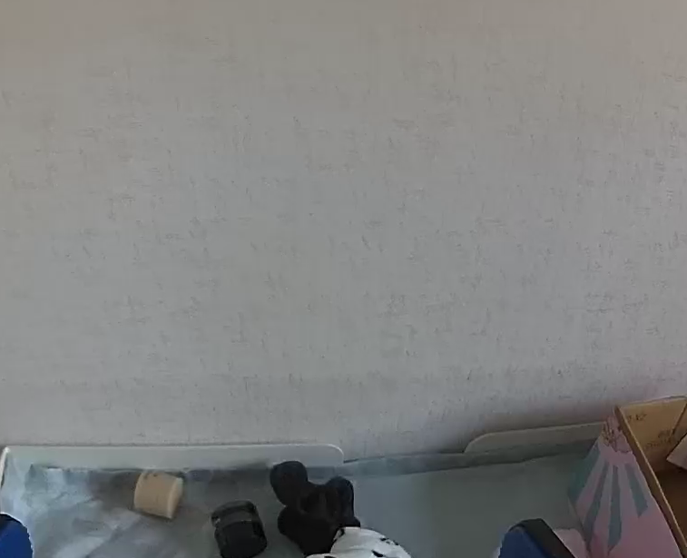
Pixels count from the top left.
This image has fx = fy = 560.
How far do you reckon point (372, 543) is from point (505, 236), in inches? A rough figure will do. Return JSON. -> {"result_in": 8}
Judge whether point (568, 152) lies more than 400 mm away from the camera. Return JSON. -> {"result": false}
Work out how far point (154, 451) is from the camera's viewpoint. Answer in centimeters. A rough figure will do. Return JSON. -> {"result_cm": 37}
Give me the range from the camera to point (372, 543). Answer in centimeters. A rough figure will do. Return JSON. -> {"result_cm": 34}
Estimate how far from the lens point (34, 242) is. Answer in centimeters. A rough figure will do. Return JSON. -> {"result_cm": 28}
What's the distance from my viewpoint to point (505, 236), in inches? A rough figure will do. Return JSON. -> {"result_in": 13}
